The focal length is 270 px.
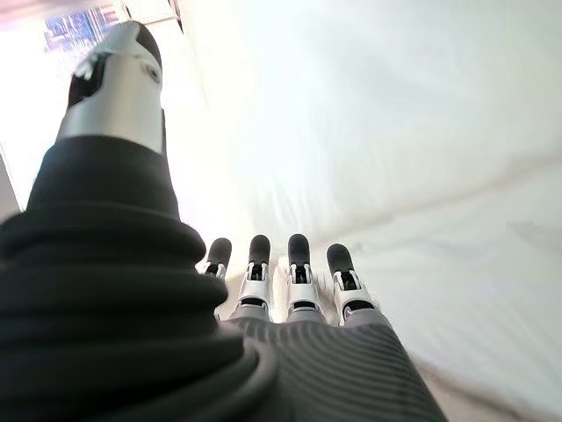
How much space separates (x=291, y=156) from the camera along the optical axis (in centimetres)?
62.0

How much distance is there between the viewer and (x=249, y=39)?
21.25 inches

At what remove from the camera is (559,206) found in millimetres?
285
